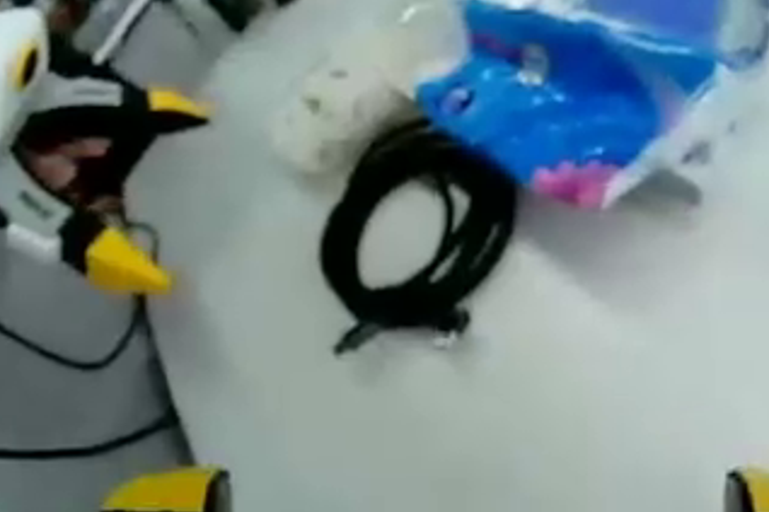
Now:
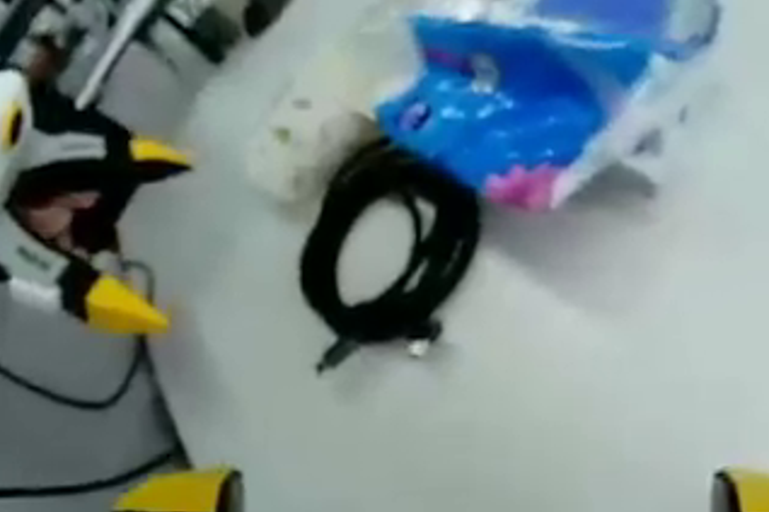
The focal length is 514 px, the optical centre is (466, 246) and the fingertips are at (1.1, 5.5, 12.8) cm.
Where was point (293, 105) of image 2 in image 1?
[330, 74]
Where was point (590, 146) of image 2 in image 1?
[647, 150]
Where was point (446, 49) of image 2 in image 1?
[495, 35]
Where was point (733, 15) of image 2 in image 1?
out of view
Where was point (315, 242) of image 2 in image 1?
[338, 219]
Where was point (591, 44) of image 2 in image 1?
[648, 46]
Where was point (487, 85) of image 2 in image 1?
[536, 76]
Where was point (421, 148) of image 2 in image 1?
[463, 133]
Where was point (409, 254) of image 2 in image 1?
[439, 242]
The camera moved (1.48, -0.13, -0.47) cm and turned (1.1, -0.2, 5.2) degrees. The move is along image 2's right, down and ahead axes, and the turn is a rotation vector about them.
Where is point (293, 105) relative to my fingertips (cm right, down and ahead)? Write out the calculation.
In image 1: (330, 74)
Lens distortion: too large to triangulate
Depth: about 26.2 cm
Right of the camera: about -9.4 cm
Down from the camera: about -7.8 cm
From the fingertips = (right, down, depth) - fingertips = (-9.4, -7.8, 26.2) - (1.1, 5.5, 12.8) = (-10.5, -13.3, 13.4) cm
Would closing now pinch that exact spot? no
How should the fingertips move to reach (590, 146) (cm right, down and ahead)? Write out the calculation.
In image 1: (647, 150)
Lens distortion: too large to triangulate
Depth: about 15.7 cm
Right of the camera: about 3.9 cm
Down from the camera: about -3.2 cm
From the fingertips = (right, down, depth) - fingertips = (3.9, -3.2, 15.7) - (1.1, 5.5, 12.8) = (2.8, -8.7, 2.9) cm
Would closing now pinch that exact spot? no
